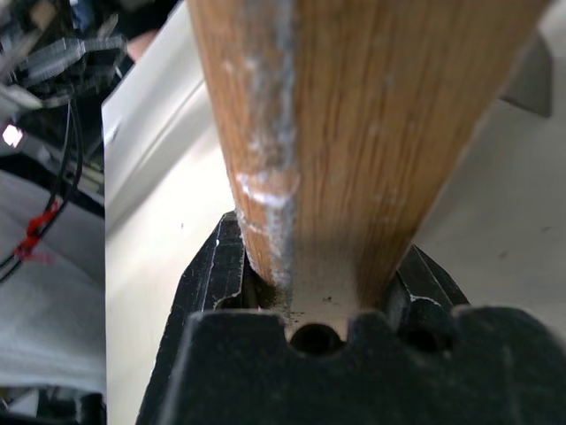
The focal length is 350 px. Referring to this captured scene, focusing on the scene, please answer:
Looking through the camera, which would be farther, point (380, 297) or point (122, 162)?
point (122, 162)

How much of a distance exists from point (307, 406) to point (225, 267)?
0.099ft

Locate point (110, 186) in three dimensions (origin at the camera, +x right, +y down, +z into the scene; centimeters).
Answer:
(-19.3, -3.0, 40.0)

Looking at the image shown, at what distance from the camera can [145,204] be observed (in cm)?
32.0

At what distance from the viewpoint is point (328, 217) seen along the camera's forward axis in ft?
0.225

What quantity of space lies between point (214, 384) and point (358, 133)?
0.045 meters

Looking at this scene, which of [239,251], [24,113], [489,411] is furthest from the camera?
[24,113]

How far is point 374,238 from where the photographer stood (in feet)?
0.210

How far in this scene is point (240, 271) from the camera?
2.70 inches

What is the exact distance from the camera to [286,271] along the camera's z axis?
0.067m

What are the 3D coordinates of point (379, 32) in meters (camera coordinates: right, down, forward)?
(0.013, -0.024, 0.045)

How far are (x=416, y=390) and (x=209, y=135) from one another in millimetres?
275

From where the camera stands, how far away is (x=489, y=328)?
60 mm

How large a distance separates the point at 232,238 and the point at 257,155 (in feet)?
0.081

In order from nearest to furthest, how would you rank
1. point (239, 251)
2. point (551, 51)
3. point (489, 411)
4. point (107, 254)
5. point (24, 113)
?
point (489, 411), point (239, 251), point (551, 51), point (24, 113), point (107, 254)

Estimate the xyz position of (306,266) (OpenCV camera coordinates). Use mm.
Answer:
(5, 10, 66)

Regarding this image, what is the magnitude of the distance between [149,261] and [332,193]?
0.755 feet

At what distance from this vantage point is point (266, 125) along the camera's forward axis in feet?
0.185

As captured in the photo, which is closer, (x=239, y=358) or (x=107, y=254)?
(x=239, y=358)

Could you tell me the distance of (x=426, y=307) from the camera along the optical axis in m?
0.064

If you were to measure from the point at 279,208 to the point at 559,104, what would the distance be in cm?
11.8

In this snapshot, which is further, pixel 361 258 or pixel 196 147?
pixel 196 147

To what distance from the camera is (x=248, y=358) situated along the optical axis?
0.055 metres
